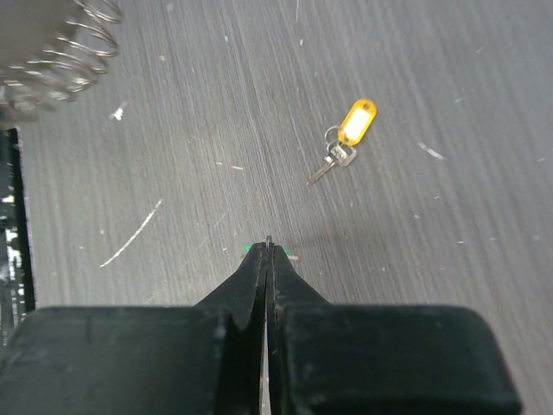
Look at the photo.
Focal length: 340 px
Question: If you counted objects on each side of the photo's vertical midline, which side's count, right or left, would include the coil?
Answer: left

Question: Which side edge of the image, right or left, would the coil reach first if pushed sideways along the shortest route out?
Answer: left

